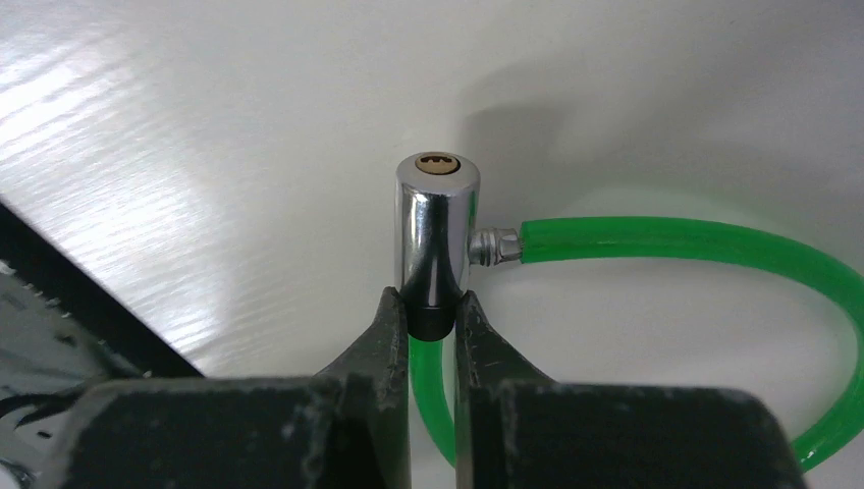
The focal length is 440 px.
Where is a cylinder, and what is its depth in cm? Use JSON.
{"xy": [436, 175], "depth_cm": 10.8}
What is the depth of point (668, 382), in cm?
19.7
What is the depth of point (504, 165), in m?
0.13
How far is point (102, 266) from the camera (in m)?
0.16
